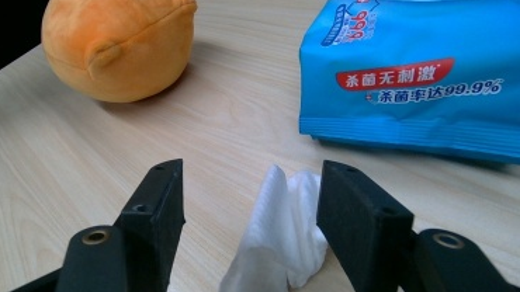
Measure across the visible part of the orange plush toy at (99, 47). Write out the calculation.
Real size ≈ 12.2 cm
Endpoints: (44, 47), (190, 47)
Size in pixels = 190 − 44 = 146 px
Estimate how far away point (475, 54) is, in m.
0.128
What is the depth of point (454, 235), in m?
0.065
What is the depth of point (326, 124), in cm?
17.6
